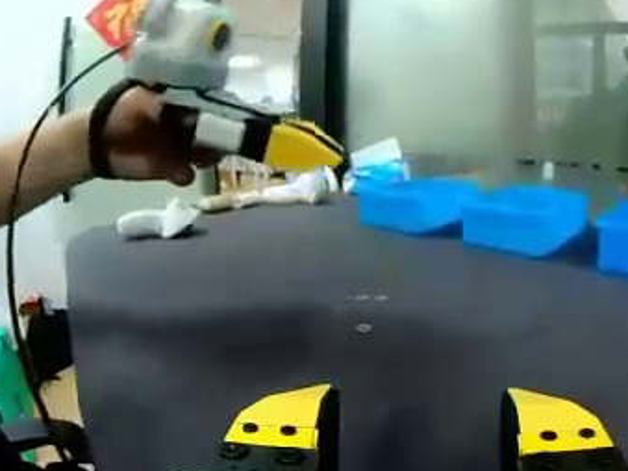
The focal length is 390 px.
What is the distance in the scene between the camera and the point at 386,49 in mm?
850

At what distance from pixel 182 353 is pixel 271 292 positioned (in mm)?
118

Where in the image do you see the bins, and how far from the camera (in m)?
[525, 217], 0.367 m

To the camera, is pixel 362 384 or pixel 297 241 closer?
pixel 362 384

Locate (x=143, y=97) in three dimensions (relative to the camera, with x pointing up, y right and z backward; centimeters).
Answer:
(9.4, -13.0, -25.6)

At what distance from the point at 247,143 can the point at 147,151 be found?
0.312ft

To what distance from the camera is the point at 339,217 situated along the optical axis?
0.630m

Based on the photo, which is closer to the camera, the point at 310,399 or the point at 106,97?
the point at 310,399

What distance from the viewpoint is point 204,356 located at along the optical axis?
24.8 cm

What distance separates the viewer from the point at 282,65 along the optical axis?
54.94 inches

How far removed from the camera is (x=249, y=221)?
65.4cm

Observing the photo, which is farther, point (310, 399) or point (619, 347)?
point (619, 347)

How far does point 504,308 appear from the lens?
0.271 metres

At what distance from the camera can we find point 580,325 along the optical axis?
8.77 inches

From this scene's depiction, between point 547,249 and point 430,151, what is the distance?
1.610 ft

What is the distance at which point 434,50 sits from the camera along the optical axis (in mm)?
738

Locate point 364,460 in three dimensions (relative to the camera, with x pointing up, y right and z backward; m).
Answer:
(-0.098, 0.016, -0.151)

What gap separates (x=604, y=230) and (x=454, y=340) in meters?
0.198
